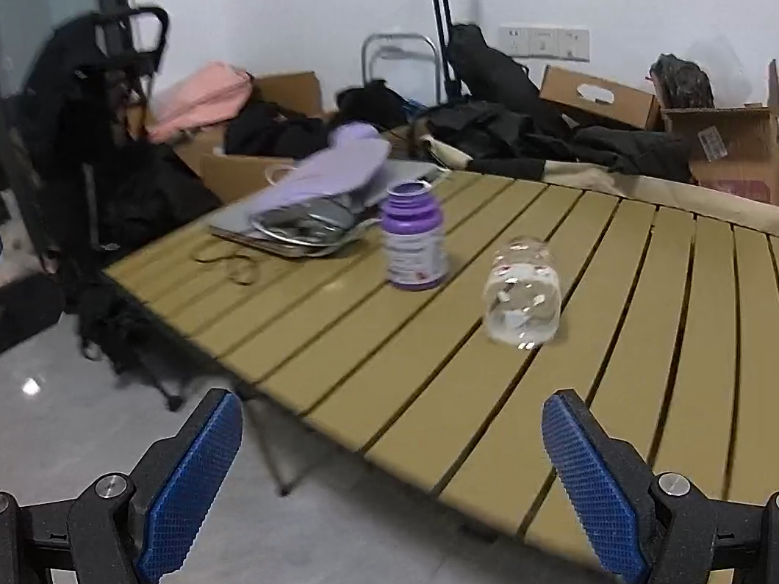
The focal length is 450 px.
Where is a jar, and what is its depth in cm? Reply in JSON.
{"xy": [522, 291], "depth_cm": 34.0}
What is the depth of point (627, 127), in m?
0.704
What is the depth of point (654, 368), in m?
0.316
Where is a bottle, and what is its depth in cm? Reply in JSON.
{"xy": [414, 238], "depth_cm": 42.5}
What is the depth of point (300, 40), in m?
1.501
